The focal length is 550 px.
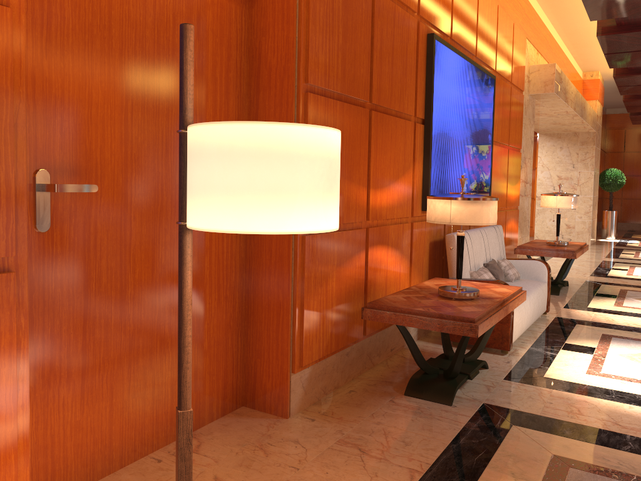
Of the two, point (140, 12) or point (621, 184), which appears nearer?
point (140, 12)

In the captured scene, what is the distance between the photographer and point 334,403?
11.1ft

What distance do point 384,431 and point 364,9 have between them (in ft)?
8.44

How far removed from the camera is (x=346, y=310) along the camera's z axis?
3584mm

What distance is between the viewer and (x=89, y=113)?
2.33 m

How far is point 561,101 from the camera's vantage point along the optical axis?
29.1ft

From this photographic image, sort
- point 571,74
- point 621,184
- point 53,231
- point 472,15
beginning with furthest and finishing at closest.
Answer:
point 621,184, point 571,74, point 472,15, point 53,231

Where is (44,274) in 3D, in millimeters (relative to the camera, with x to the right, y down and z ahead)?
(-1092, 220, 2197)

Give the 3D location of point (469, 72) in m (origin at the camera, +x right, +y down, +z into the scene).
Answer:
(1.45, -1.42, 5.40)

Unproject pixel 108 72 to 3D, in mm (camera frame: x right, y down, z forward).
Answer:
(-918, -629, 2403)

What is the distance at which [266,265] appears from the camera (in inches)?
125

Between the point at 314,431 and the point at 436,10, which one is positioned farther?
the point at 436,10

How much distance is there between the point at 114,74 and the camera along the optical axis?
2428 millimetres

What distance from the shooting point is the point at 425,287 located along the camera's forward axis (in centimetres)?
400

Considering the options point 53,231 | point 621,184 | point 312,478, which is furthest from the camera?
point 621,184

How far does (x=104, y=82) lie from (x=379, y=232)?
2167 mm

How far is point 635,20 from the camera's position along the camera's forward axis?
6.68m

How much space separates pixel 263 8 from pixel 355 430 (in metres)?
2.39

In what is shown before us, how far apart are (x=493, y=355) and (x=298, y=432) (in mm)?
2089

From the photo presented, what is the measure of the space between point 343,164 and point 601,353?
281 cm

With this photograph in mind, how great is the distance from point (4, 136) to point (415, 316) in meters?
2.33

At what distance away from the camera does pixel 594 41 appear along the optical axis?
34.7 feet

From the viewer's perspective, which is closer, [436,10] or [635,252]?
[436,10]
